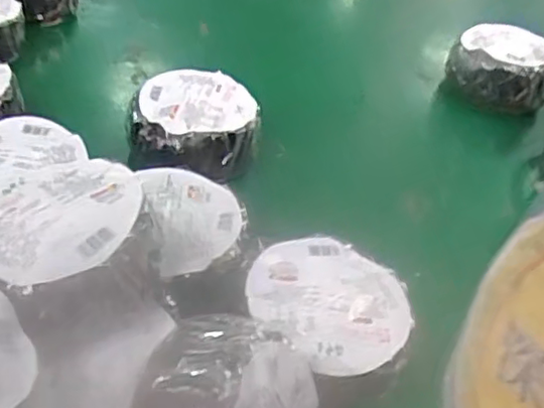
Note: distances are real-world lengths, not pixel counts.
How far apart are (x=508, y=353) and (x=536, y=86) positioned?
39.55 inches

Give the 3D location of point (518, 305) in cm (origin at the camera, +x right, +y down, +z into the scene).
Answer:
(7.5, 3.1, 21.0)

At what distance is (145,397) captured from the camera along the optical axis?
0.472 metres

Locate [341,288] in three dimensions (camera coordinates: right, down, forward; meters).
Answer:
(0.068, 0.084, 0.671)

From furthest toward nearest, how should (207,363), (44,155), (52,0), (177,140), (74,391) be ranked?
(52,0)
(177,140)
(44,155)
(74,391)
(207,363)

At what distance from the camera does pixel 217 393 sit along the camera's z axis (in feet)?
1.502

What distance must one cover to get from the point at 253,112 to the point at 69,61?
49.1 centimetres

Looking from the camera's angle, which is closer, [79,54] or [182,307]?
[182,307]

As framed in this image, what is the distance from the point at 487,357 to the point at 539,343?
0.088 feet

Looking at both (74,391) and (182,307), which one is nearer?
(74,391)

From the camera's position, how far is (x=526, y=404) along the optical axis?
0.211 metres

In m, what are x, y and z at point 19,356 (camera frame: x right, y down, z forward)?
(-0.186, 0.112, 0.474)

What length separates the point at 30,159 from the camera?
73.1 cm

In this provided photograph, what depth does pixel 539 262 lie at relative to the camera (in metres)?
0.200

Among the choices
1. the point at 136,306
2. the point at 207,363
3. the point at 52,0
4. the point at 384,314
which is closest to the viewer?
the point at 207,363

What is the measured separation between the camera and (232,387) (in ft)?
1.516

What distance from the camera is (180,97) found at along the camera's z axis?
89.2cm

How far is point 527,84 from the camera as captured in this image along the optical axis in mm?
1120

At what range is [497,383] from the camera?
224 millimetres

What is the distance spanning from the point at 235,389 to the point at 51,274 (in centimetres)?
17.6

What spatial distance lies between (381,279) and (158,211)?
24.3 cm

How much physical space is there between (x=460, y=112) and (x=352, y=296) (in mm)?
614

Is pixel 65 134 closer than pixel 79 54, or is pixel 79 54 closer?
pixel 65 134
